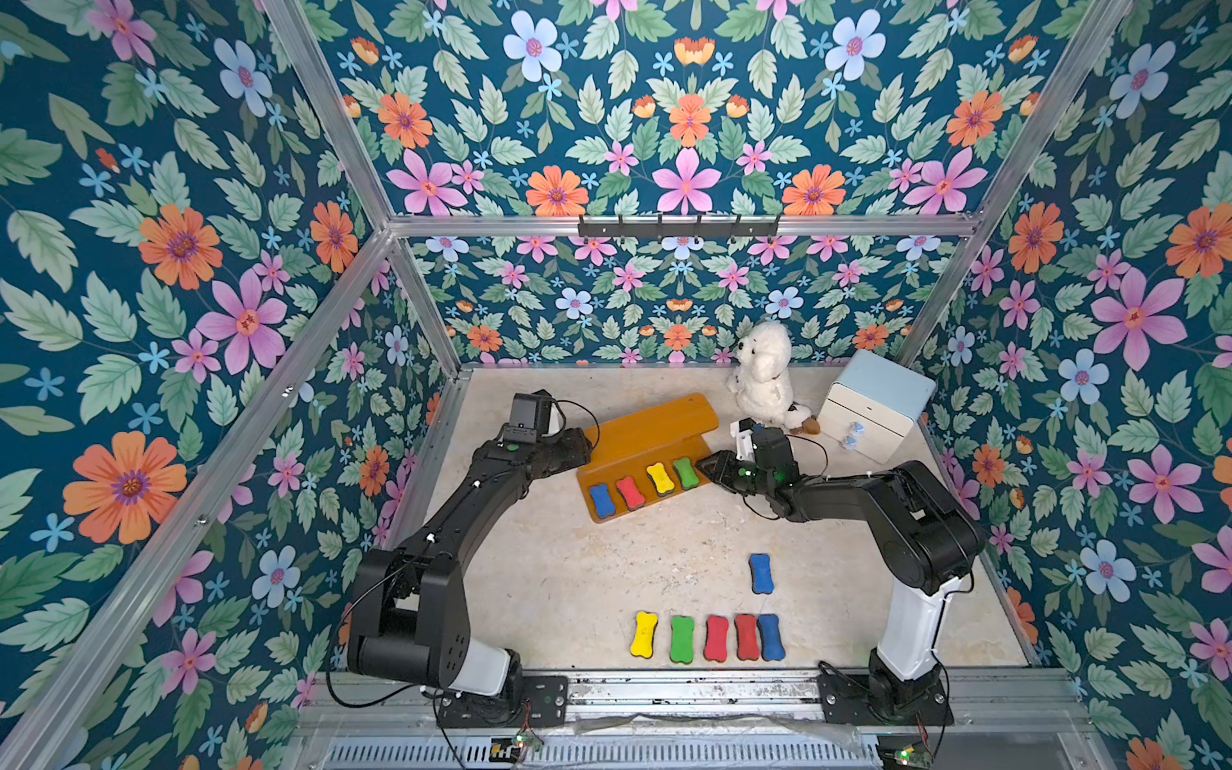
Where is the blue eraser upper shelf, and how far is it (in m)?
(772, 647), 0.788 m
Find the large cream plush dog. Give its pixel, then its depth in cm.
(762, 378), 99.0 cm
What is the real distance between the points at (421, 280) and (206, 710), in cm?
82.2
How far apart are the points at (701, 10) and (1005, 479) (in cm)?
98.3
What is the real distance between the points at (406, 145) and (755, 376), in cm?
79.3
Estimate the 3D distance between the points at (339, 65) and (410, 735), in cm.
106.5
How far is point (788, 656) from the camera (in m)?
0.796
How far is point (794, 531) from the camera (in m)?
0.944
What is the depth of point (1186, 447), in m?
0.608
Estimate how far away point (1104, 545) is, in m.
0.722
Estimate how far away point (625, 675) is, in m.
0.782
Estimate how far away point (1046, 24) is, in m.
0.720
